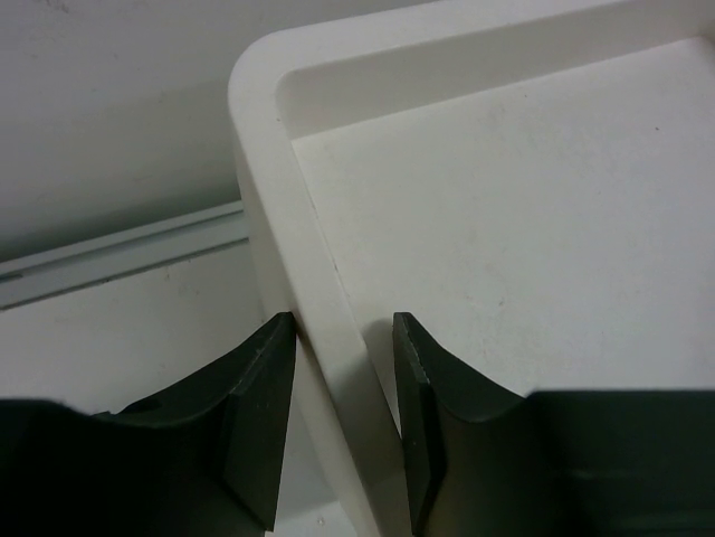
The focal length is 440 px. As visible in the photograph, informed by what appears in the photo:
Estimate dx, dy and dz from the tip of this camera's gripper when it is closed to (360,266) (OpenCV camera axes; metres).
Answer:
(0.007, -0.016, 0.015)

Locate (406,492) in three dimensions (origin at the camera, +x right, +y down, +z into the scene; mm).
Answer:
(13, 63, 119)

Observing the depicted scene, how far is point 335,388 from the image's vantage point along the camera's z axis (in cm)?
12.3

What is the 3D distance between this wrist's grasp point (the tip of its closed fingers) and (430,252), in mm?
45

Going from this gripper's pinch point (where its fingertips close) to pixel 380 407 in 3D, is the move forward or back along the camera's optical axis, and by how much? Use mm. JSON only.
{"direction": "back", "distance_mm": 25}

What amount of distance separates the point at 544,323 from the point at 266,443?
11.4 cm

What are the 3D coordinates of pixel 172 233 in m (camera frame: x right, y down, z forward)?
(-0.174, -0.030, 0.409)

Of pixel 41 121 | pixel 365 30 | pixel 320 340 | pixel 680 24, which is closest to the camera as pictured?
pixel 320 340

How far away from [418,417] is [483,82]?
0.16m

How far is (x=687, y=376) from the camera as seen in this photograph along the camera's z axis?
0.554 ft

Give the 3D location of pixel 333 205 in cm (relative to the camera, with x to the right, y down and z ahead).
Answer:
(-1.0, -2.3, 17.0)

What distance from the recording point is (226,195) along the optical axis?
0.44 m

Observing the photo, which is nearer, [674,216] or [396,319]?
[396,319]

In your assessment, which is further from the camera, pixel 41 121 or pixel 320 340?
pixel 41 121

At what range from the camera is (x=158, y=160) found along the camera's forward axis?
36.4cm

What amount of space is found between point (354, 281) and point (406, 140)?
0.06m

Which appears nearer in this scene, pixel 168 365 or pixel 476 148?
pixel 476 148

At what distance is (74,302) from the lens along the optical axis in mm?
362

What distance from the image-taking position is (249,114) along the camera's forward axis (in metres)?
0.14

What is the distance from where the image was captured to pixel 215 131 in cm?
35.9

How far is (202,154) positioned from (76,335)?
0.596 ft

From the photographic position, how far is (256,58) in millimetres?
143

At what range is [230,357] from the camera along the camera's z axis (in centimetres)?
10.3

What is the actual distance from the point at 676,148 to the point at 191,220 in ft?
1.23

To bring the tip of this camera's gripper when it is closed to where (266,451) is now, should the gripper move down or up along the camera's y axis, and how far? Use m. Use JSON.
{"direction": "down", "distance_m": 0.027}

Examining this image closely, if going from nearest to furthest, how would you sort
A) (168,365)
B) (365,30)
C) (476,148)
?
1. (365,30)
2. (476,148)
3. (168,365)

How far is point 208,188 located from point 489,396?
15.64 inches
